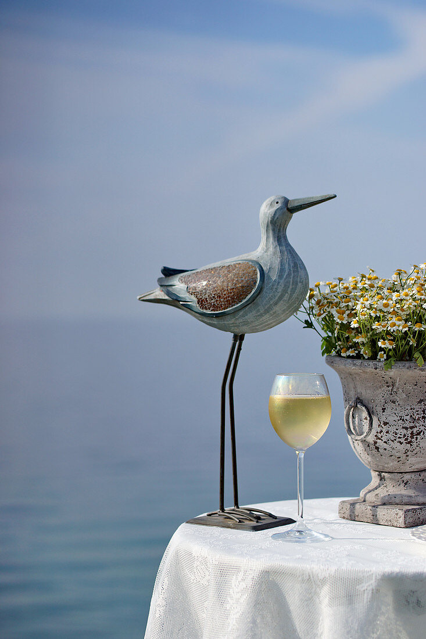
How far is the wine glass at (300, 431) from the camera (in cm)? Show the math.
Endpoints: (300, 373), (300, 541)
Physical span ≈ 21.8 cm
Apparent span = 541 − 373 = 168 px
Focal length ≈ 2310 px
Depth = focal length × physical span / apparent span = 2310 × 21.8 / 168 = 299.8 cm
